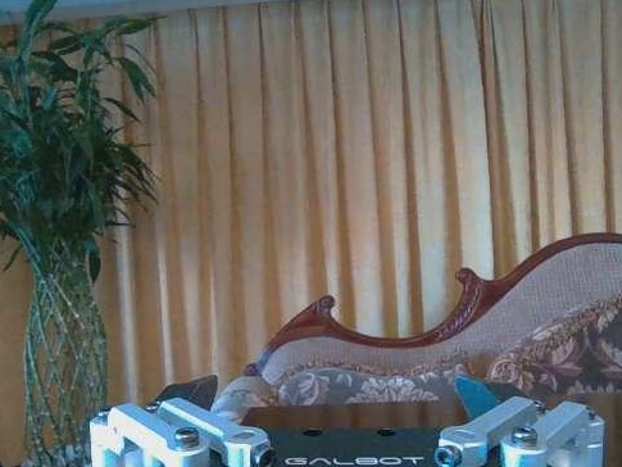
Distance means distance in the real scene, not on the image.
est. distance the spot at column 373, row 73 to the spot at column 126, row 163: 1.3 meters
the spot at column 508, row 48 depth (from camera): 2.6 meters
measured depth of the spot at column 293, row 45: 2.6 meters
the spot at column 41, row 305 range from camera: 1.9 meters
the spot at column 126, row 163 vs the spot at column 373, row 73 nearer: the spot at column 126, row 163
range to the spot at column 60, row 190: 1.9 meters
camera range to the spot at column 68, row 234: 1.9 meters
